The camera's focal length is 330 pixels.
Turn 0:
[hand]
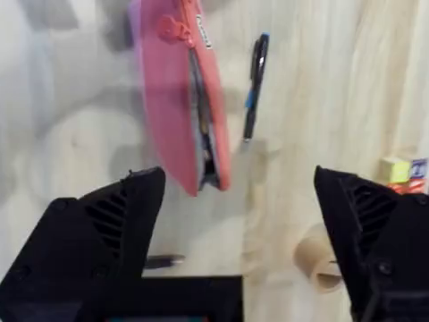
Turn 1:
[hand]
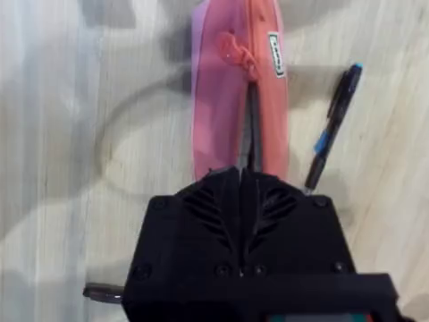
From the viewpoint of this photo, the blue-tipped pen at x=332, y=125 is 12.3 inches away.
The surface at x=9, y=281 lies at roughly 15.4 inches from the camera.
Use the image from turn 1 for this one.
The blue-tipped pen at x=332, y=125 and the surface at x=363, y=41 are 3.2 inches apart.
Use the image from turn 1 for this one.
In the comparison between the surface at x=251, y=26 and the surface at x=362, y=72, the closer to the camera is the surface at x=251, y=26.
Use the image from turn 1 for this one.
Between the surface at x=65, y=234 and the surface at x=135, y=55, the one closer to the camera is the surface at x=135, y=55.
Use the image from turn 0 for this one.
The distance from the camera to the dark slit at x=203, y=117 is 13.0 inches.
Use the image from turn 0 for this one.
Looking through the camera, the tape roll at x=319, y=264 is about 17.0 inches away.
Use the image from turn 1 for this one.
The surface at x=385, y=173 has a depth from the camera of 13.0 inches.
